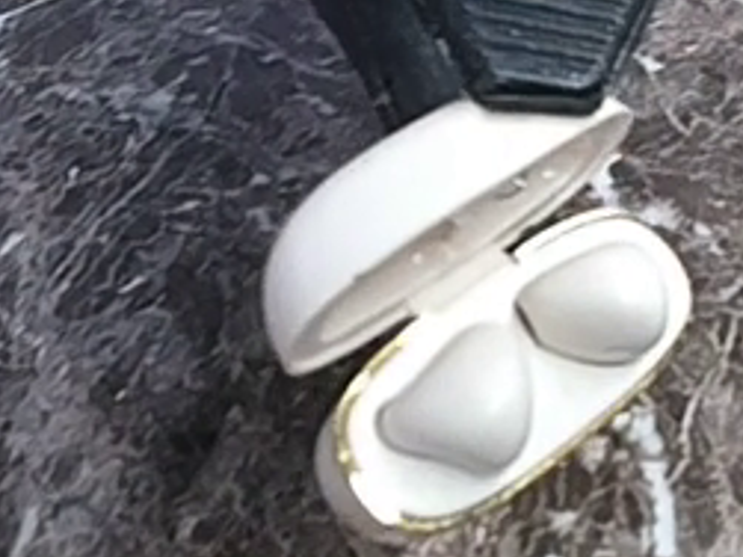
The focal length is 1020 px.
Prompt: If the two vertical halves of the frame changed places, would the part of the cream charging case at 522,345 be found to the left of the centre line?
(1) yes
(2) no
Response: 1

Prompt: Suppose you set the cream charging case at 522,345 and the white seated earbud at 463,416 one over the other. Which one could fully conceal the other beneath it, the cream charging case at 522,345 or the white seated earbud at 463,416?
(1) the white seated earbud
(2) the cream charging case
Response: 2

